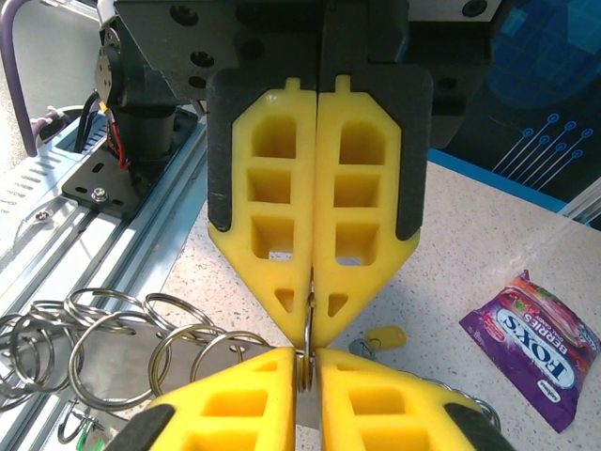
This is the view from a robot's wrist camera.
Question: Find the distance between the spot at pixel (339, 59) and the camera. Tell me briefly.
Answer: Around 0.084 metres.

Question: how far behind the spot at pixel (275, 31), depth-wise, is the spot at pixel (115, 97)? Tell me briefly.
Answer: Around 0.236 metres, I think.

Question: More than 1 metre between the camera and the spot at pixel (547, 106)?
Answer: No

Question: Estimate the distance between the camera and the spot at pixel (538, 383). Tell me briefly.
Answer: It's roughly 0.379 metres from the lens.

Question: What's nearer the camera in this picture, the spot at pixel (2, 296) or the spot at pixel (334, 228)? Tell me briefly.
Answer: The spot at pixel (334, 228) is closer.

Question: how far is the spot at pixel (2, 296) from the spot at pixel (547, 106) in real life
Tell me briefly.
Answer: That's roughly 0.787 metres.

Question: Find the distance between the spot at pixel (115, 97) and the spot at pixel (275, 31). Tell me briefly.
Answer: My estimate is 0.293 metres.

